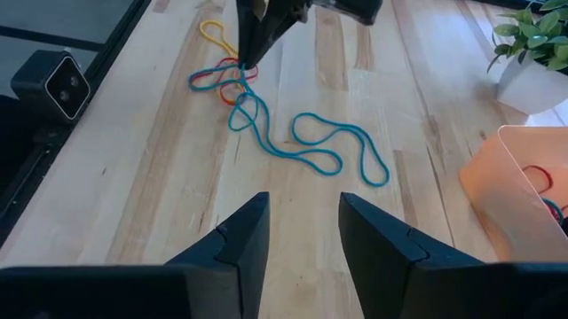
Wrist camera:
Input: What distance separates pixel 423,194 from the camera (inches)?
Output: 11.5 inches
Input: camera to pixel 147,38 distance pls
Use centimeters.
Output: 34.7 centimeters
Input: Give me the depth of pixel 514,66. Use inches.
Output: 14.6 inches
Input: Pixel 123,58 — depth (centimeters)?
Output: 32.2 centimeters
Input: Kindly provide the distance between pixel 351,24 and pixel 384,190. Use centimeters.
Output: 28.6 centimeters
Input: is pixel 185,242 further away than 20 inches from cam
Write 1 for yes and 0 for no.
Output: 0
